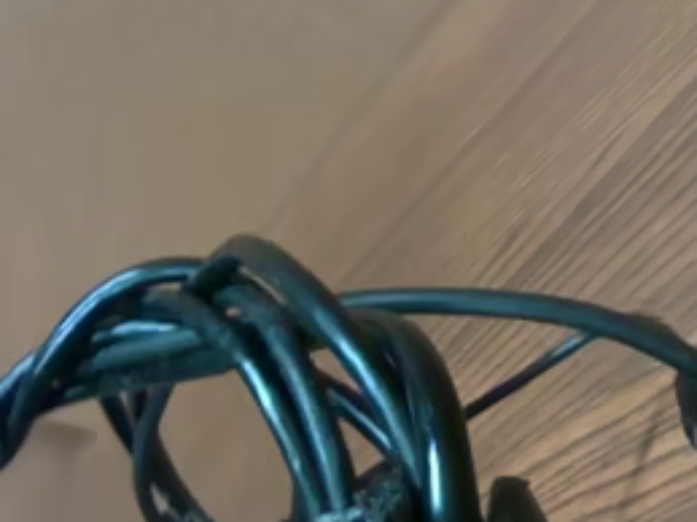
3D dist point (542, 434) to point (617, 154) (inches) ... 5.2
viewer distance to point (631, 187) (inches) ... 14.8
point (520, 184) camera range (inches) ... 18.1
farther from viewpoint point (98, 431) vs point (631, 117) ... point (98, 431)
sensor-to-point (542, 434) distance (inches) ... 14.8
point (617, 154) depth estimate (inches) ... 15.4
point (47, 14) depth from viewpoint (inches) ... 26.4
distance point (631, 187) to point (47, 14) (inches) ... 18.8
